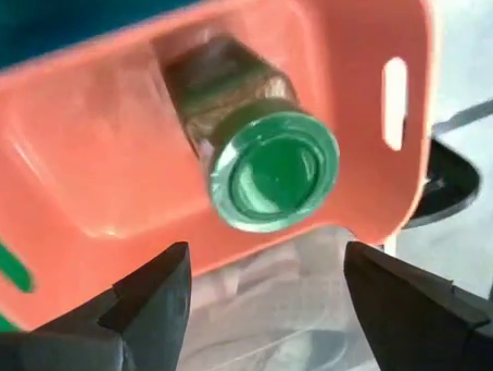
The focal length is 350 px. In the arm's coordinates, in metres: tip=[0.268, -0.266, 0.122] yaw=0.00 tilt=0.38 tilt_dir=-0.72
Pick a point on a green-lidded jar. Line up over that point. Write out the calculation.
Green-lidded jar: at (275, 173)
Spot straight below the gripper: (261, 232)
Gap right in the picture ≈ 0.004 m
Gap up in the picture ≈ 0.021 m
Picture right, in the arm's axes = (cos(yaw), sin(yaw)) = (cos(0.00), sin(0.00)) = (1.000, 0.000)
Picture up, in the arm's axes = (-sin(yaw), cos(yaw)) = (0.000, 1.000)
Move = gap right × picture right + gap up × picture up = 0.004 × (1.000, 0.000) + 0.021 × (0.000, 1.000) = (0.004, 0.021) m
Target = tip + move = (0.268, -0.266) + (0.004, 0.021) = (0.272, -0.245) m
Distance to move = √(0.004² + 0.021²) = 0.021 m
Already lined up (within 0.02 m)? 0.021 ≥ 0.02, so no
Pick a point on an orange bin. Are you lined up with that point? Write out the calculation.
Orange bin: at (51, 163)
Spot straight below the gripper: (261, 232)
Gap right in the picture ≈ -0.085 m
Gap up in the picture ≈ -0.019 m, ignoring height (the point only appears above the landing spot because of the viewpoint)
Picture right, in the arm's axes = (cos(yaw), sin(yaw)) = (cos(0.00), sin(0.00)) = (1.000, 0.000)
Picture up, in the arm's axes = (-sin(yaw), cos(yaw)) = (0.000, 1.000)
Move = gap right × picture right + gap up × picture up = -0.085 × (1.000, 0.000) + (-0.019) × (0.000, 1.000) = (-0.085, -0.019) m
Target = tip + move = (0.268, -0.266) + (-0.085, -0.019) = (0.183, -0.285) m
Distance to move = √((-0.085)² + (-0.019)²) = 0.087 m
Lined up (within 0.02 m)? 0.087 ≥ 0.02, so no
